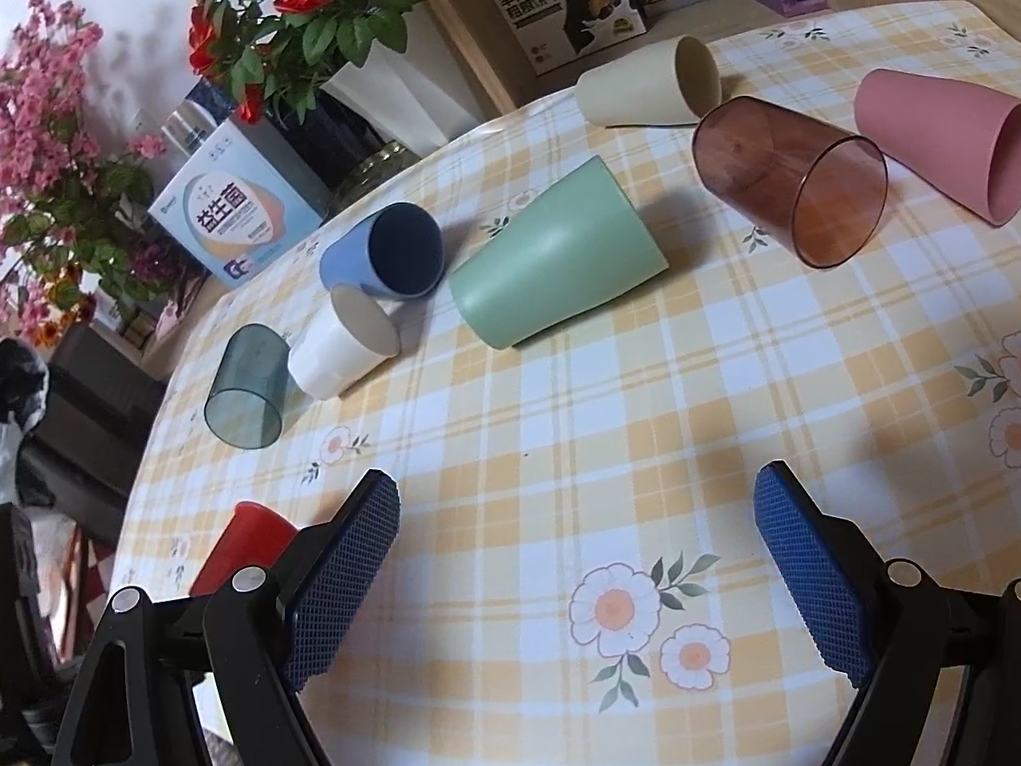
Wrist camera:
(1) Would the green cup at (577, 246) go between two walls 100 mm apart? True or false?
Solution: True
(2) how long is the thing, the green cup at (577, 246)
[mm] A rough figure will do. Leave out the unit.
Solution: 103
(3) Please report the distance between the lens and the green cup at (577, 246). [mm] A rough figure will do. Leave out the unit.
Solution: 235
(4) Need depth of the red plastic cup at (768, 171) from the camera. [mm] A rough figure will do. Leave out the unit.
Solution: 205
